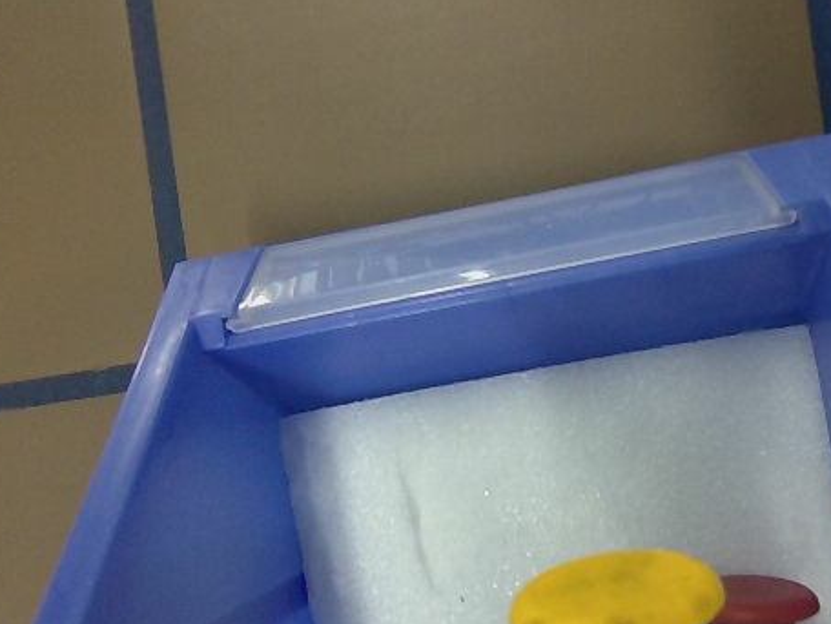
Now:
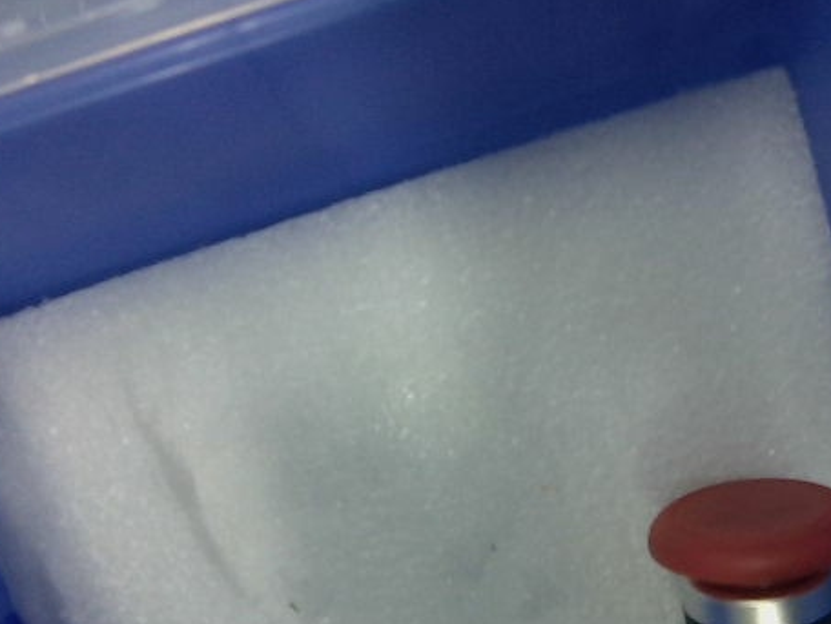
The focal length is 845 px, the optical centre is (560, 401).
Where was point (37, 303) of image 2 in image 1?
[361, 400]
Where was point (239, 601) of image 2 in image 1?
[432, 590]
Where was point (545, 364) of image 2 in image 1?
[637, 479]
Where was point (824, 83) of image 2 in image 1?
[822, 341]
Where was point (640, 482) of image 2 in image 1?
hidden
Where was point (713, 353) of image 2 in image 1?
[742, 489]
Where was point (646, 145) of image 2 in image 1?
[716, 359]
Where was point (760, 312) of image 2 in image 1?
[776, 469]
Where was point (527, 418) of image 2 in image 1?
[621, 510]
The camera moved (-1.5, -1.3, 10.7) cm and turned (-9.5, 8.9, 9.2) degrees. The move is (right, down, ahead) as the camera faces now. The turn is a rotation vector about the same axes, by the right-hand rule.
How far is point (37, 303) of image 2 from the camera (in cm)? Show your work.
Same point in image 1: (361, 400)
Lens distortion: small
Corrected for the turn = (361, 400) rotated by (9.5, -8.9, -9.2) degrees = (204, 300)
Parallax in x = 204 - 37 = 167 px
Pixels from centre = 204 - 560 = -356 px
Depth = (focal length * move right - pixels from centre * move ahead) / parallax = (845 * (-1.5) - (-356) * 10.7) / 167 = (-1267.5 - (-3809.2)) / 167 = 2541.7 / 167 = 15.2 cm
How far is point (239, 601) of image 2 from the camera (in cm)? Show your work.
Same point in image 1: (432, 590)
Lens distortion: small
Corrected for the turn = (432, 590) rotated by (9.5, -8.9, -9.2) degrees = (320, 480)
Parallax in y = 480 - 601 = -121 px
Pixels from centre = 480 - 401 = 79 px
Depth = (focal length * move down - pixels from centre * move ahead) / parallax = (845 * (-1.3) - 79 * 10.7) / (-121) = (-1098.5 - 845.3) / (-121) = -1943.8 / (-121) = 16.1 cm
